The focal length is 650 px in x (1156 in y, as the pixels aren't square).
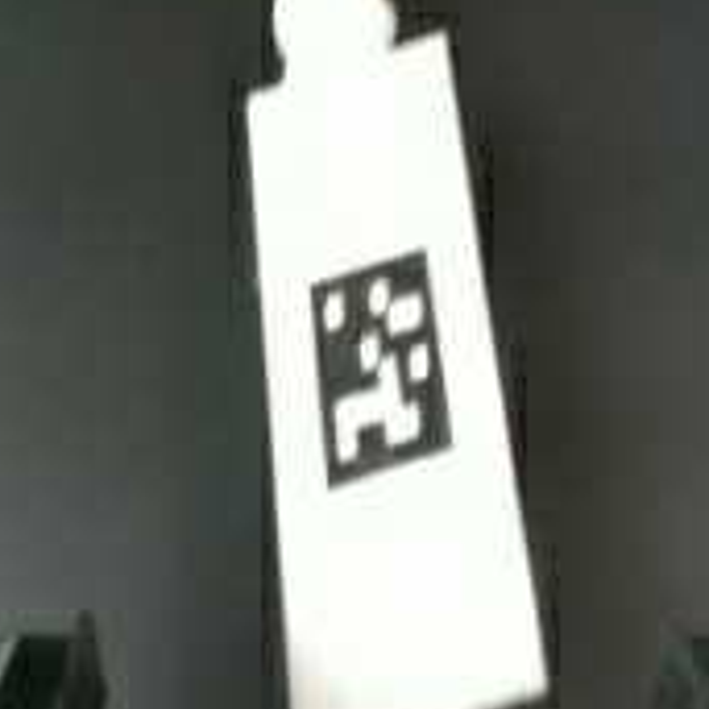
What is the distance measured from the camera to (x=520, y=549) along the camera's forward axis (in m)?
0.095

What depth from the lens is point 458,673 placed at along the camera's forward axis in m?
0.090

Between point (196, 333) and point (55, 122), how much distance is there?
0.159 feet

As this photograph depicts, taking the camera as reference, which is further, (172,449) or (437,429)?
(172,449)

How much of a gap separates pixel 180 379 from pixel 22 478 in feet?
0.112

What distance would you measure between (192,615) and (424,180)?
2.58 inches

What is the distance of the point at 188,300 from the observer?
0.470ft

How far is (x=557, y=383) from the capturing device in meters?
0.137

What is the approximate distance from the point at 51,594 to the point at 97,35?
0.253ft

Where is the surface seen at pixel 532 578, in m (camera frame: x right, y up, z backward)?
(0.034, -0.024, -0.128)

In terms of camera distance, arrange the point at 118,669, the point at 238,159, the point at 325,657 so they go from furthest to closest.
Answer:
1. the point at 238,159
2. the point at 118,669
3. the point at 325,657

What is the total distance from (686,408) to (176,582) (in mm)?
104

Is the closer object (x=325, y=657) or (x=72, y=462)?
(x=325, y=657)

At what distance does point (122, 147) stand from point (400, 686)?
102 mm

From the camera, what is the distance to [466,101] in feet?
0.498

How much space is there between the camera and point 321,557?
9.6cm

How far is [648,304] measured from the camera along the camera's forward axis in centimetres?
14.0

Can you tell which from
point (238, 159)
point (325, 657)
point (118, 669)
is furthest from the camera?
point (238, 159)

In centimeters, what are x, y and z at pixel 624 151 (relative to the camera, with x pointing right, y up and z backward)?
(6.0, 2.5, -14.8)

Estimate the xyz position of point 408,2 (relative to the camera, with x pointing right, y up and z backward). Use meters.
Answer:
(0.013, 0.048, -0.158)

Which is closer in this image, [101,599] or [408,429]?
[408,429]

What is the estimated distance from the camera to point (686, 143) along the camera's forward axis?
14.8 cm

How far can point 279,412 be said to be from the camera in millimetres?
102
